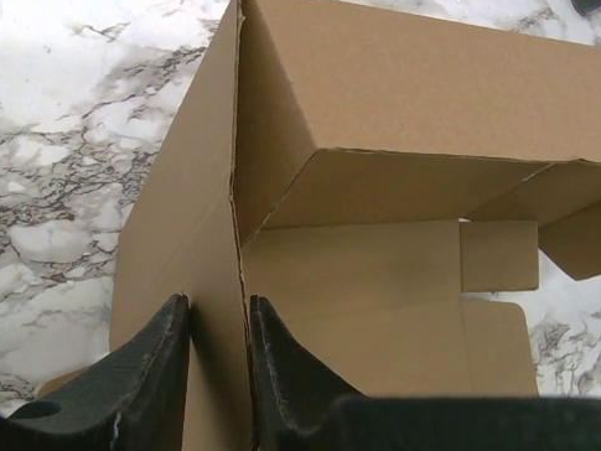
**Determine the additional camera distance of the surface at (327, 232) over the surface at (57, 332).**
10.4 centimetres

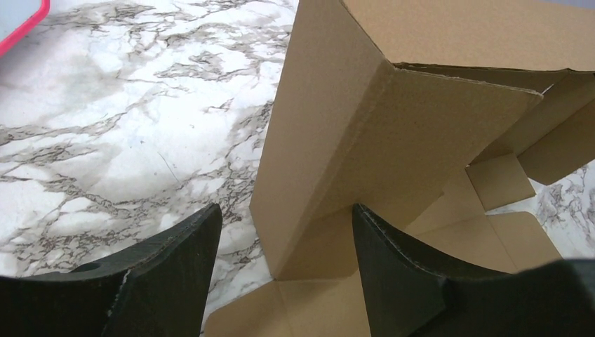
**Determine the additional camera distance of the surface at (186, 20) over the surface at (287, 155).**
17.2 centimetres

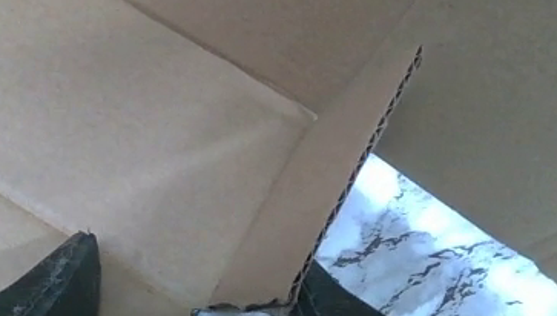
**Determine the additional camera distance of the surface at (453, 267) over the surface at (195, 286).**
2.9 centimetres

